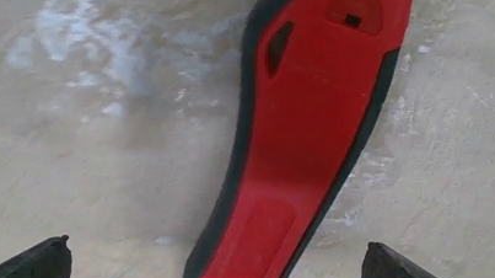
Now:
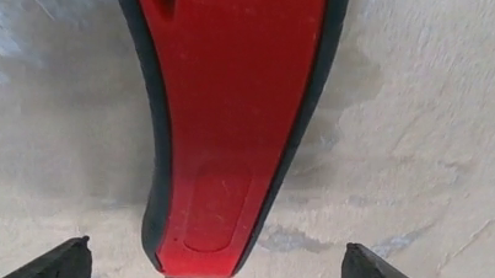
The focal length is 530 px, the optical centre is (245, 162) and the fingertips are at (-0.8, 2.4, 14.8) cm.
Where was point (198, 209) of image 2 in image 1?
[242, 244]
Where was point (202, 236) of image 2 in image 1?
[237, 274]
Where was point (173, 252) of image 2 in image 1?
out of view
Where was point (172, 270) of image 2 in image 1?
out of view
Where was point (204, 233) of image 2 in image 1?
[240, 270]
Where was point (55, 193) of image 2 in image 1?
[124, 224]
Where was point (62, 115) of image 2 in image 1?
[154, 151]
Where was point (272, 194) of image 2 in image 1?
[305, 241]
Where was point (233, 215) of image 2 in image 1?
[269, 256]
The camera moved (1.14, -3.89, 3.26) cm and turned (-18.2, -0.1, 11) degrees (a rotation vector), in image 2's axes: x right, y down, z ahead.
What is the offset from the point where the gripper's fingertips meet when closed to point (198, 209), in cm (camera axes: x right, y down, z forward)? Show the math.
Match in image 1: (242, 244)
Lens distortion: small
Without the rotation = (242, 244) rotated by (18.2, 0.1, -11) degrees = (242, 74)
Shift in y = 74 - 209 = -135 px
Pixels from centre = 74 - 162 = -88 px
Depth = (focal length * move down - pixels from centre * move ahead) / shift = (530 * (-3.89) - (-88) * 3.26) / (-135) = (-2061.7 - (-286.88)) / (-135) = -1774.82 / (-135) = 13.1 cm
Right of the camera = (x - centre x) * depth / focal length = (198 - 245) * 13.1 / 530 = -1.2 cm
Down from the camera = (y - centre y) * depth / focal length = (209 - 162) * 13.1 / 530 = 1.2 cm
From the fingertips = (right, down, depth) - fingertips = (-1.2, 1.2, 13.1) - (-0.8, 2.4, 14.8) = (-0.4, -1.2, -1.7) cm
Would the fingertips close on that exact spot? no
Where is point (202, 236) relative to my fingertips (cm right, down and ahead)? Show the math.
Match in image 1: (237, 274)
Lens distortion: small
Without the rotation = (237, 274) rotated by (18.2, 0.1, -11) degrees = (243, 104)
Shift in y = 104 - 236 = -132 px
Pixels from centre = 104 - 162 = -58 px
Depth = (focal length * move down - pixels from centre * move ahead) / shift = (530 * (-3.89) - (-58) * 3.26) / (-132) = (-2061.7 - (-189.08)) / (-132) = -1872.62 / (-132) = 14.2 cm
Right of the camera = (x - centre x) * depth / focal length = (202 - 245) * 14.2 / 530 = -1.2 cm
Down from the camera = (y - centre y) * depth / focal length = (236 - 162) * 14.2 / 530 = 2.0 cm
From the fingertips = (right, down, depth) - fingertips = (-1.2, 2.0, 14.2) - (-0.8, 2.4, 14.8) = (-0.4, -0.4, -0.6) cm
Would the fingertips close on that exact spot? yes
